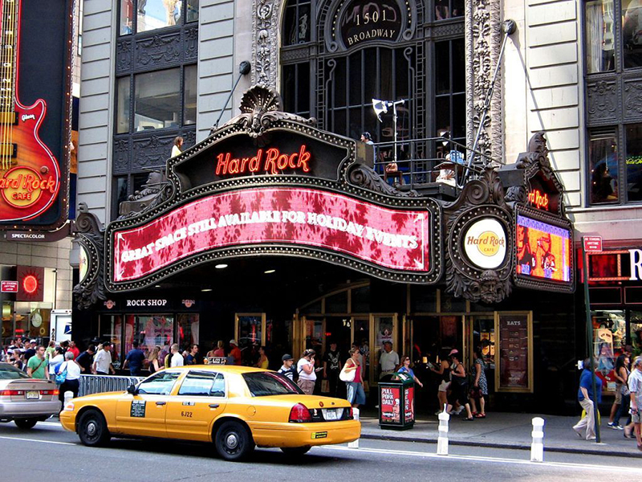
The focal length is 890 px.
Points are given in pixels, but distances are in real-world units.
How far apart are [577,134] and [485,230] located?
577cm

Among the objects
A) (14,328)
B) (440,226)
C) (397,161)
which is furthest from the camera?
(14,328)

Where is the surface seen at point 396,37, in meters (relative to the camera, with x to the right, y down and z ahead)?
(2.19, -5.88, 25.66)

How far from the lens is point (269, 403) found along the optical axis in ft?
46.3

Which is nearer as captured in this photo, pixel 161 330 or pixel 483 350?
pixel 483 350

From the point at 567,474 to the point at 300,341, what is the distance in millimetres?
14630

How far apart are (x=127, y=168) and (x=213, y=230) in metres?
10.7

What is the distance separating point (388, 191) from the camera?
64.2ft

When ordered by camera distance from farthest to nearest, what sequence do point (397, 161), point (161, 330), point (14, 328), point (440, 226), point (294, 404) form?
point (14, 328), point (161, 330), point (397, 161), point (440, 226), point (294, 404)

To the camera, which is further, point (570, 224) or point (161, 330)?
point (161, 330)

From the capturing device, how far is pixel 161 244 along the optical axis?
22312mm

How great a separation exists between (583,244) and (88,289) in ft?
42.5

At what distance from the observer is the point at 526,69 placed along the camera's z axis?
23.5m

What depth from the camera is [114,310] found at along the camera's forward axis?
31.3 meters

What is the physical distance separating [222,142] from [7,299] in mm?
22566

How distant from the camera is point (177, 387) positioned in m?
15.2

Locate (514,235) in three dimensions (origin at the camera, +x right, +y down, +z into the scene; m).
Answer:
(4.02, -0.11, 18.45)

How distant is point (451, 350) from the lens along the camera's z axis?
947 inches

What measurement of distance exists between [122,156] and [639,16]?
57.2 feet

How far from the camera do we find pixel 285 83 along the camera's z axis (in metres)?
27.7

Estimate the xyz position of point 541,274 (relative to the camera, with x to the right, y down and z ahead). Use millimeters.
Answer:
(4928, 745, 19844)

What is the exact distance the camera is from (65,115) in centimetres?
3197
